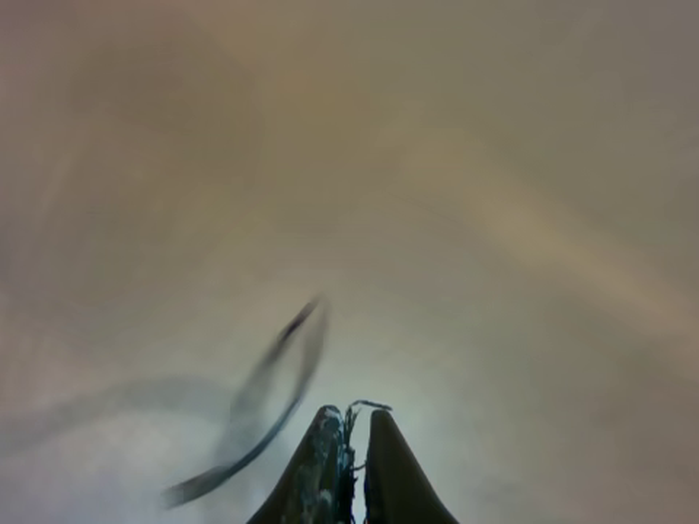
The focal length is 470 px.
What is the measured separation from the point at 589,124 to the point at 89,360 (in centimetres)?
43.1

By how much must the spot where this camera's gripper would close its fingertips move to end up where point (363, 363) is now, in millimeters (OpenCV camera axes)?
(8, 42, 264)

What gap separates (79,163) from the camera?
15.20 inches

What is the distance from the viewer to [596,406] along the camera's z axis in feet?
1.256

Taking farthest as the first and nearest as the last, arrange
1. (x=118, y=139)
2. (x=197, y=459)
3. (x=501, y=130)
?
1. (x=501, y=130)
2. (x=118, y=139)
3. (x=197, y=459)

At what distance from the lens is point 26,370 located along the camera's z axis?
1.016 ft

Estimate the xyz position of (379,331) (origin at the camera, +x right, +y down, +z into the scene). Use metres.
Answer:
(0.024, 0.055, 0.374)

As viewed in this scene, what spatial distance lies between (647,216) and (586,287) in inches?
3.35

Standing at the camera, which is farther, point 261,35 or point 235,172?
point 261,35

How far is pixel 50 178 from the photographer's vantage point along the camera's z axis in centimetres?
37.4

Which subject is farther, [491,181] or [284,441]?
[491,181]

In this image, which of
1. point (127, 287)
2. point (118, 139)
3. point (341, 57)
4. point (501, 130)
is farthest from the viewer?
point (341, 57)

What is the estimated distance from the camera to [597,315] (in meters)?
0.426

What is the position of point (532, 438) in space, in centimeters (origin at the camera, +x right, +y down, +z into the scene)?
(14.1, 13.7, 35.9)

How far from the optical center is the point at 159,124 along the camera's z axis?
16.56 inches

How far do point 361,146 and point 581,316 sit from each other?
0.852 ft

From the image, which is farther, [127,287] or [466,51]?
[466,51]

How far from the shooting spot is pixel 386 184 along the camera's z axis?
0.444 m

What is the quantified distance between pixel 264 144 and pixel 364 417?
0.255 metres

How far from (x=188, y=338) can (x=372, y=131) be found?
0.867 feet

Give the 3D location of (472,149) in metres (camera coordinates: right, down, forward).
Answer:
(0.128, -0.117, 0.484)

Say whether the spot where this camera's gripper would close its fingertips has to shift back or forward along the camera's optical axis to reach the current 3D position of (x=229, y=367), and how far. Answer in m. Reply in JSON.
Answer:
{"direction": "forward", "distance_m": 0.243}

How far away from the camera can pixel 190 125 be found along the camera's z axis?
427 mm

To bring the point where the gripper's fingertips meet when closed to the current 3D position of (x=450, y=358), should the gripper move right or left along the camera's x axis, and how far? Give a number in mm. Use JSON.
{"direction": "right", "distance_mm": 78}

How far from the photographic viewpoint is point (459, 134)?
1.582 feet

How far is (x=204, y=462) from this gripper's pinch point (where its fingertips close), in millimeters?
251

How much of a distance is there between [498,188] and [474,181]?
2.7 cm
